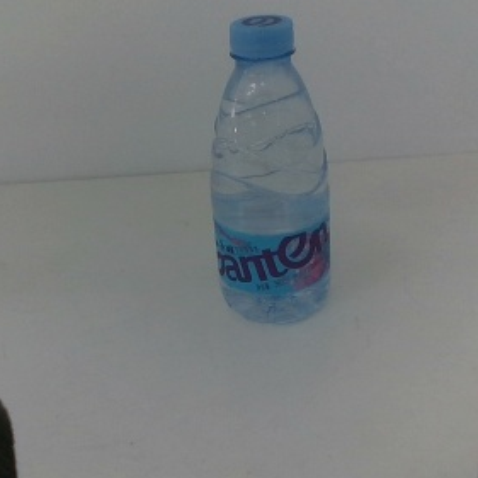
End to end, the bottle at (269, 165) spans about 164 millimeters.
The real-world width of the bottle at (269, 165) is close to 59 millimeters.
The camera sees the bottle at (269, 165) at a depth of 392 millimeters.
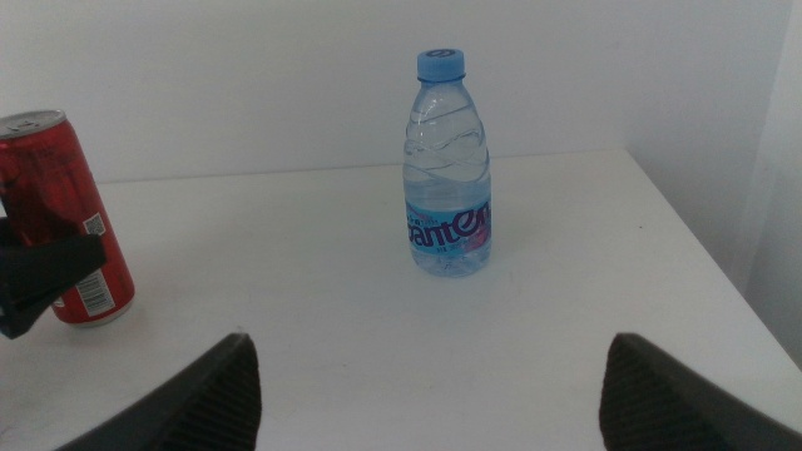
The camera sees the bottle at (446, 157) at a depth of 390 millimeters.
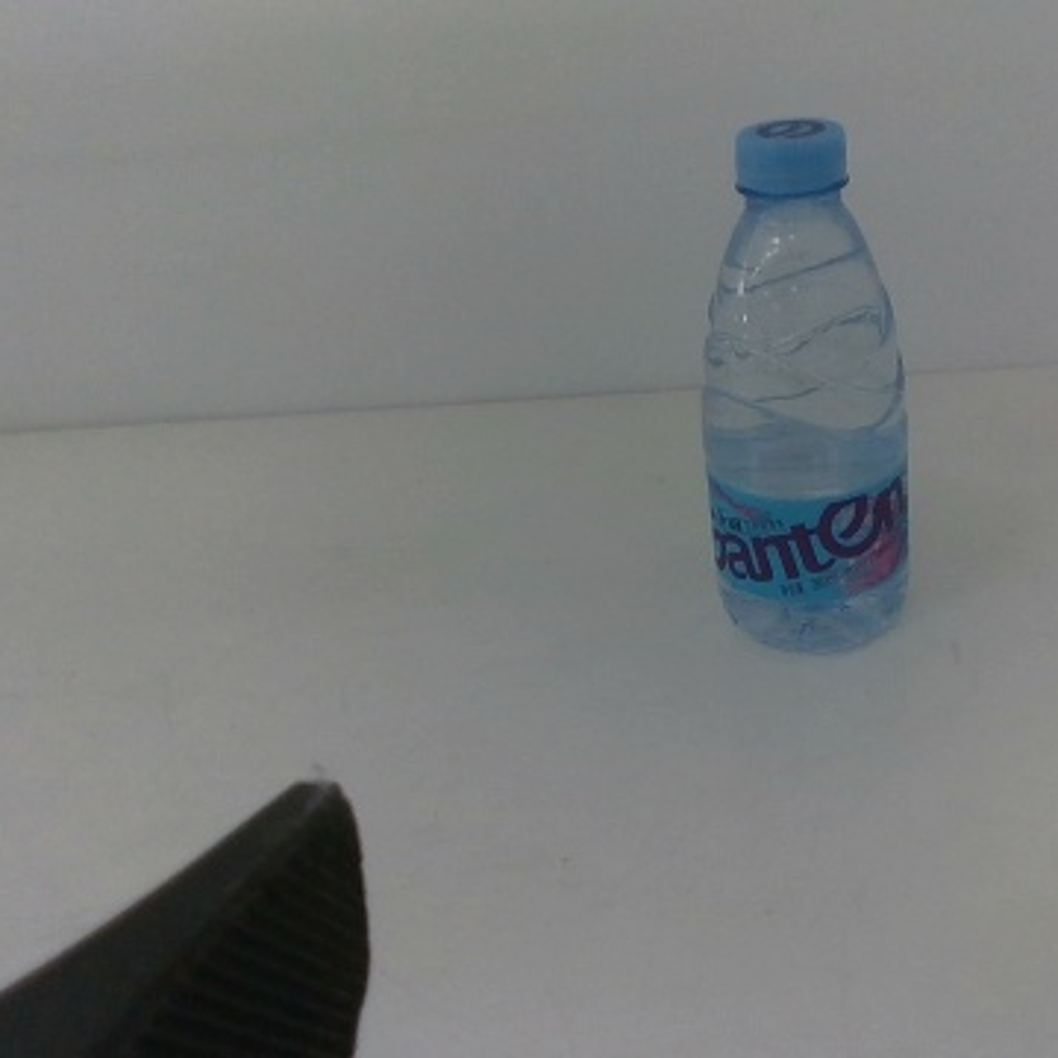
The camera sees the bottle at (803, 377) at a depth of 391 millimeters.
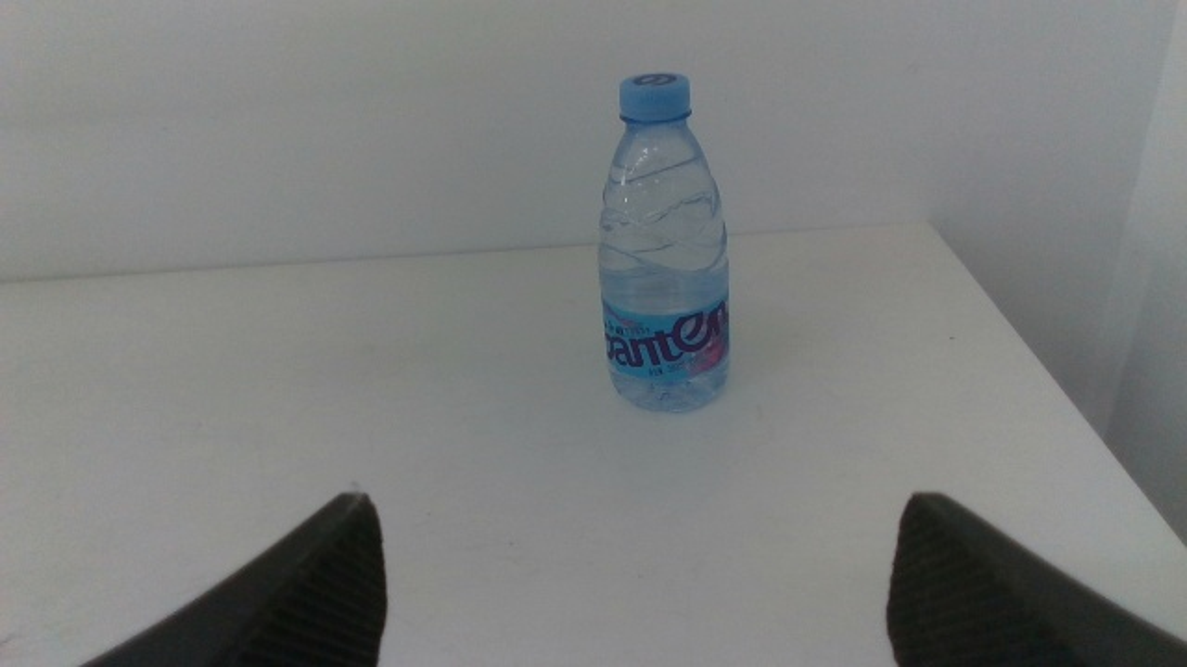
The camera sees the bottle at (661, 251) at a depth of 393 millimeters.
